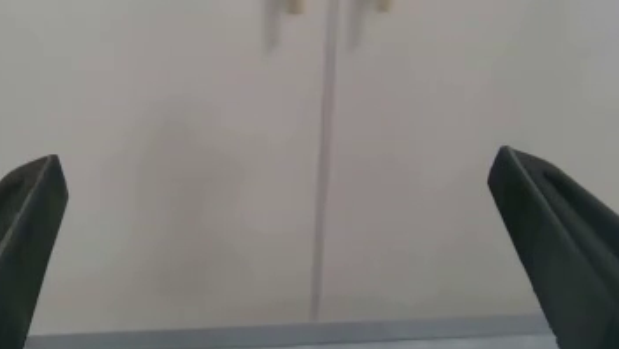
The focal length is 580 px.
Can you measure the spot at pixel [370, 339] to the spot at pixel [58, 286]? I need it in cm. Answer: 47.7 centimetres
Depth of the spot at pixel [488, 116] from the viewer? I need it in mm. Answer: 660 millimetres
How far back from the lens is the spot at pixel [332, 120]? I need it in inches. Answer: 24.9 inches
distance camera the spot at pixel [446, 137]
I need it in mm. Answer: 666 millimetres
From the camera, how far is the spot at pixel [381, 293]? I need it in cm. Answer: 79.4 centimetres
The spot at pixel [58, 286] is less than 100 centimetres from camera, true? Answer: yes
